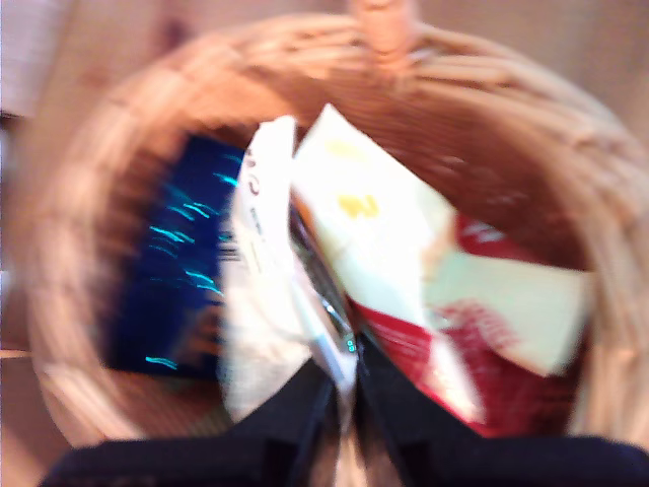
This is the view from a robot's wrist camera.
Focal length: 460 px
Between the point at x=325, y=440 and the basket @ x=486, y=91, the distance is 104 mm.
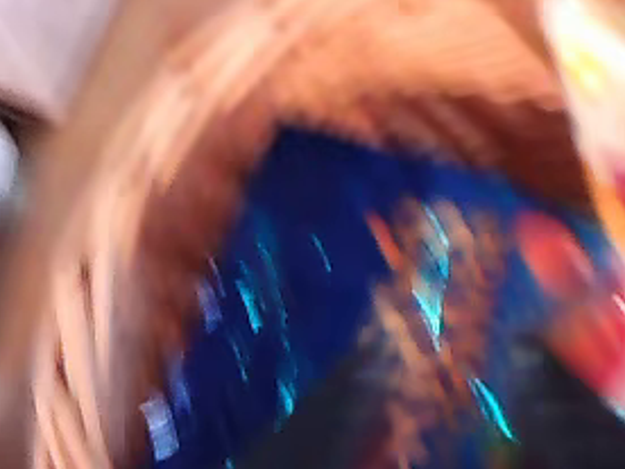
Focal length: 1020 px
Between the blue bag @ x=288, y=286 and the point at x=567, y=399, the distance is 135 mm.
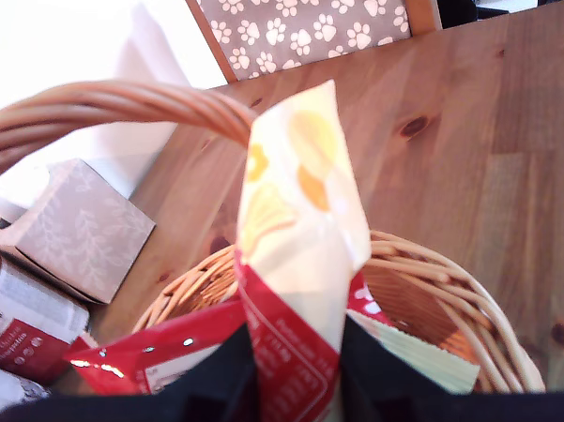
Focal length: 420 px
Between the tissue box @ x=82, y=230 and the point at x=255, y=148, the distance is 413 mm.
